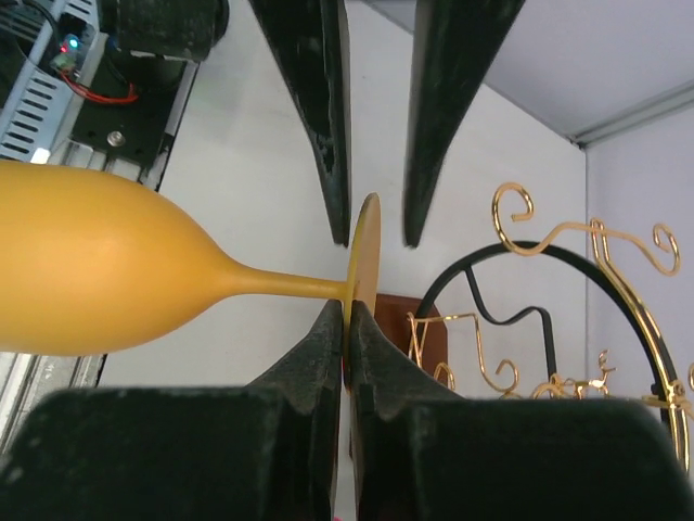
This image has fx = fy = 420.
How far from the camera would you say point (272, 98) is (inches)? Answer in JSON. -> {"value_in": 19.3}
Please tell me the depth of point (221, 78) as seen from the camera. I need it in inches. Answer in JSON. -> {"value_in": 18.1}
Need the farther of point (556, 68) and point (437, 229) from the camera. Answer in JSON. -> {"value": "point (556, 68)"}
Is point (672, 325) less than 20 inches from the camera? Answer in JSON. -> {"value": false}
